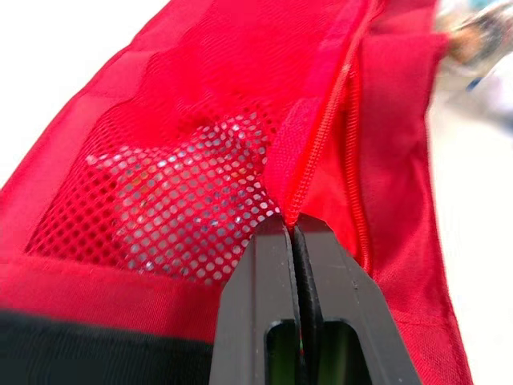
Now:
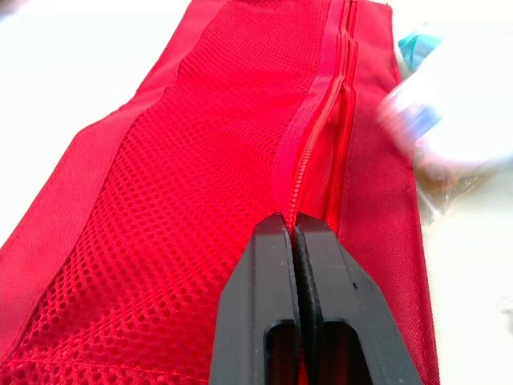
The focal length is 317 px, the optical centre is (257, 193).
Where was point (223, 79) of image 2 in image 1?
out of view
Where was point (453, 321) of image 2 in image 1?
[476, 140]
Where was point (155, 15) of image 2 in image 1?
out of view
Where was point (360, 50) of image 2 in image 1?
out of view
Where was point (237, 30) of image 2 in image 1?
out of view
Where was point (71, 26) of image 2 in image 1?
out of view
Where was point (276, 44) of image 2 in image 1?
out of view
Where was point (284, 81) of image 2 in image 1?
out of view
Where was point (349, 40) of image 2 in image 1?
out of view
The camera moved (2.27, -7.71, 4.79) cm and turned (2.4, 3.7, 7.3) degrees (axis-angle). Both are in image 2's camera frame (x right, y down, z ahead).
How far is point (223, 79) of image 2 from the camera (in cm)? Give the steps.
Same point in image 1: out of view, so can't triangulate
Depth ≈ 17.5 cm
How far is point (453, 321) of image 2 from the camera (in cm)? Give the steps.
Same point in image 1: (476, 140)
Lens distortion: small
Without the rotation = (476, 140) rotated by (-2.4, -3.7, -7.3) degrees = (438, 131)
Disparity in y = 131 - 321 = -190 px
Pixels from centre = 131 - 193 = -62 px
Depth = (focal length · move down - pixels from centre · move ahead) / disparity = (317 · (-7.71) - (-62) · 4.79) / (-190) = (-2444.07 - (-296.98)) / (-190) = -2147.09 / (-190) = 11.3 cm
